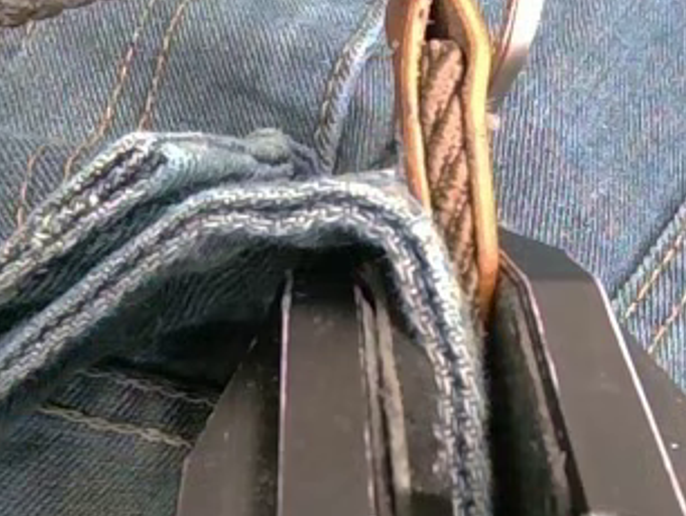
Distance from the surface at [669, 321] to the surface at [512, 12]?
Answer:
5 cm.
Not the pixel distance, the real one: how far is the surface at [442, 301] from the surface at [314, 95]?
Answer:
8 cm.
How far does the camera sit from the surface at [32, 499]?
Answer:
10 cm.
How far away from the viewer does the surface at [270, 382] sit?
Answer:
7 cm.
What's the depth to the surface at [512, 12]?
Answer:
8 cm.
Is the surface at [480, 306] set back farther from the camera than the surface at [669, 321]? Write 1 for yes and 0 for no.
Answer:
0
